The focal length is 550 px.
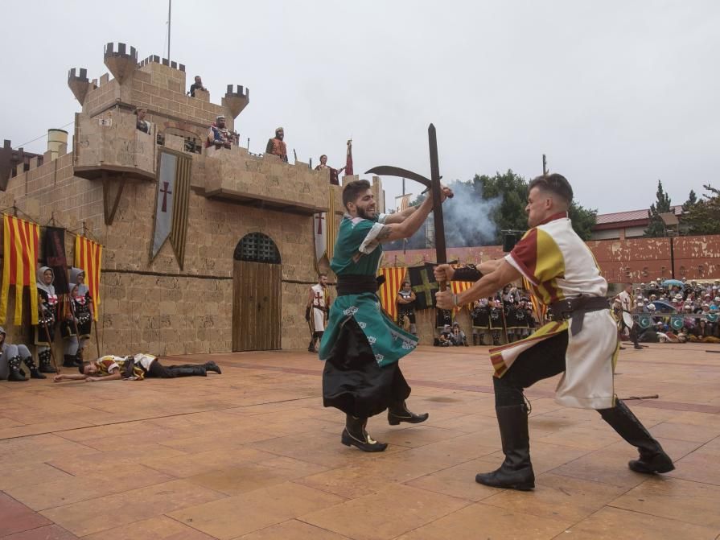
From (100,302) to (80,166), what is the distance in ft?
8.81

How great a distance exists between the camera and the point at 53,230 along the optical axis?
357 inches

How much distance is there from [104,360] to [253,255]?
6447 millimetres

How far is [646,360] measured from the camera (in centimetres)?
1075

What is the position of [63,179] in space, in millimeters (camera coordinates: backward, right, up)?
(-12526, -6671, 2029)

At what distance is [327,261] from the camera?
51.5 feet

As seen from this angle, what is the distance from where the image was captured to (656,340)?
17.7 m

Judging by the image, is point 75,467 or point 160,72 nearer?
point 75,467

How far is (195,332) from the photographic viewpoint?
12464 millimetres

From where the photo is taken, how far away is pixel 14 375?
7.40 meters

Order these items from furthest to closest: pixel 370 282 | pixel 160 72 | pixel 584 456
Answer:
pixel 160 72, pixel 370 282, pixel 584 456

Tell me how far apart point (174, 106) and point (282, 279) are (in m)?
6.94

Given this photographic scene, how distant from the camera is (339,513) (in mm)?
2395

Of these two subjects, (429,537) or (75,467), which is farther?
(75,467)

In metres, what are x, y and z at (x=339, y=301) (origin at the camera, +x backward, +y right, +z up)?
(-3.95, -0.14, -0.22)

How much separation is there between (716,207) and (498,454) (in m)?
38.4

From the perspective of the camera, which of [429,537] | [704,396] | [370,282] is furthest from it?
[704,396]

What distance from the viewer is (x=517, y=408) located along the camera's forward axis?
2910 millimetres

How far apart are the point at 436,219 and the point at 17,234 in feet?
24.5

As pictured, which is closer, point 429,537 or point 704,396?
point 429,537

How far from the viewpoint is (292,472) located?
3.06 meters

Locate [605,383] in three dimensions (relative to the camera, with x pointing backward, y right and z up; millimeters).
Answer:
(-2769, 1228, -568)

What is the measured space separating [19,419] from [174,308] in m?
7.57
